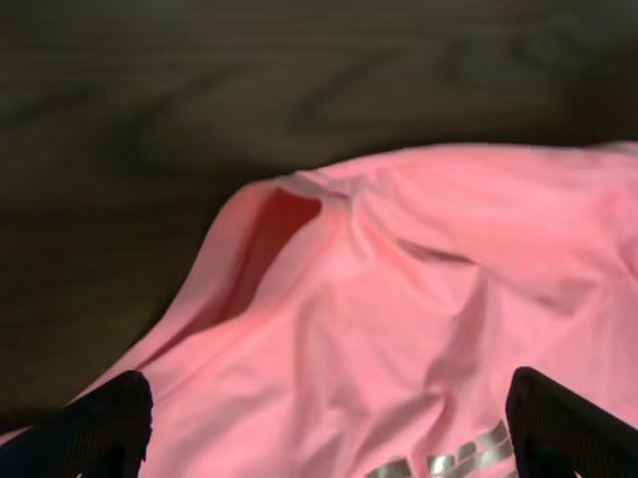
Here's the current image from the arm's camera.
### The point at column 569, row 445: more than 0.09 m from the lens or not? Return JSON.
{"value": false}

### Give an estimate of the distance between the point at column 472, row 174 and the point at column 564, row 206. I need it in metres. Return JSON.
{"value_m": 0.085}

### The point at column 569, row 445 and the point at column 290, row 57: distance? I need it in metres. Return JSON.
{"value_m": 0.263}

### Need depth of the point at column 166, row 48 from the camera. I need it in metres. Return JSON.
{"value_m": 0.246}

